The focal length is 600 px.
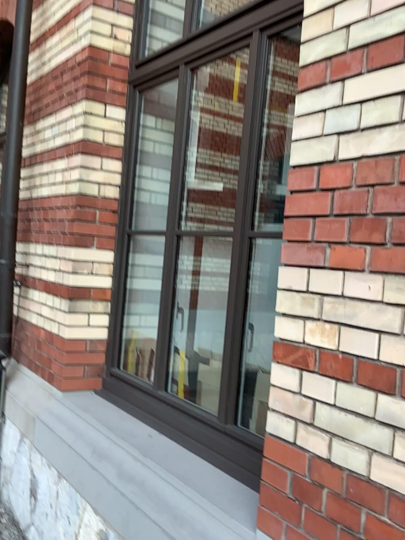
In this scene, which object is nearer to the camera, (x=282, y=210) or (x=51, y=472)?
(x=282, y=210)

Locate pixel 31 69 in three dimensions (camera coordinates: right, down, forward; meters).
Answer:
(-1.06, -1.24, 3.70)

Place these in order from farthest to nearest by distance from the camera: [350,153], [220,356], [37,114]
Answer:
[37,114] → [220,356] → [350,153]

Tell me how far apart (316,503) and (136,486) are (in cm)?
90

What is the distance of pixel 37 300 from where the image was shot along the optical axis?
3.50 metres

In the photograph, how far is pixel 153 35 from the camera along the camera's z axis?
3367mm

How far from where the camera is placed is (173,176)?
2820 mm

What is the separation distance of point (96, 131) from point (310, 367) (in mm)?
2122

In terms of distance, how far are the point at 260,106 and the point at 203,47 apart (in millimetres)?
493

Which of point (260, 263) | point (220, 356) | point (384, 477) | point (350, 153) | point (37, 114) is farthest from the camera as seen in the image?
point (37, 114)

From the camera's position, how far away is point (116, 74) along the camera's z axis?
3.27 metres

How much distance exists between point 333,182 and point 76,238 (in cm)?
200

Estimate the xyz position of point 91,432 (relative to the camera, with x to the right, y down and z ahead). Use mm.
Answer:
(-500, 732, 2679)

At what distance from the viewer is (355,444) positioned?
146cm

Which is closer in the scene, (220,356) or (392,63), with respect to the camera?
(392,63)

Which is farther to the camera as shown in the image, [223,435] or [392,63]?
[223,435]

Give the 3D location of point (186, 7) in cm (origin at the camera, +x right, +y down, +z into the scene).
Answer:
(-9, -151, 344)

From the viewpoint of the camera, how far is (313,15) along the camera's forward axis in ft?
5.55

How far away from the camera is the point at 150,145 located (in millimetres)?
3333

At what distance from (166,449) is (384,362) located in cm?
133

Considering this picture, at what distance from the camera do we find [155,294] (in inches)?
130

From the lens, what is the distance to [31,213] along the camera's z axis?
361cm

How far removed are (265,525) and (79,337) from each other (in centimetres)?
183
